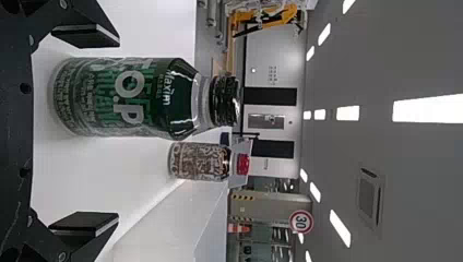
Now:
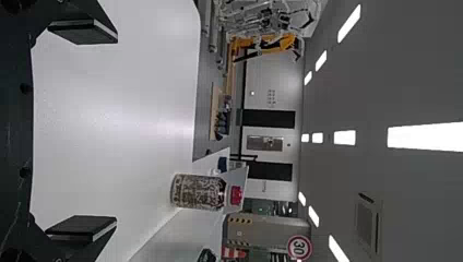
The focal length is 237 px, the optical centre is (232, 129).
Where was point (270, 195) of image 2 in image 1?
[272, 173]
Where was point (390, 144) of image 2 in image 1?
[395, 118]
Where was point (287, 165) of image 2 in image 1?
[289, 143]
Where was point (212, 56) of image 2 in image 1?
[211, 30]
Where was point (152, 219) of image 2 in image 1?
[147, 191]
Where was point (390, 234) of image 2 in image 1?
[392, 207]
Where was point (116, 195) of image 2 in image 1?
[97, 159]
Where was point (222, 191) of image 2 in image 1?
[226, 159]
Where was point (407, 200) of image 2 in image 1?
[411, 174]
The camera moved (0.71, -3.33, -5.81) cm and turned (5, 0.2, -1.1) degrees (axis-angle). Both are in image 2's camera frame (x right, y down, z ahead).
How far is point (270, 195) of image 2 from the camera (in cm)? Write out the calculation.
In image 1: (272, 173)
Lens distortion: small
With the camera's turn undone = (272, 173) rotated by (-5, -0.2, 1.1) degrees = (271, 196)
Parallax in x = 271 - 270 = 1 px, too small to triangulate
Depth by eye: about 710.2 cm
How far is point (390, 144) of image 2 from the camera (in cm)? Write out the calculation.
In image 1: (395, 118)
Lens distortion: small
With the camera's turn undone = (395, 118) rotated by (-5, -0.2, 1.1) degrees = (394, 142)
Parallax in x = 394 - 390 = 4 px, too small to triangulate
Depth by eye: about 292.5 cm
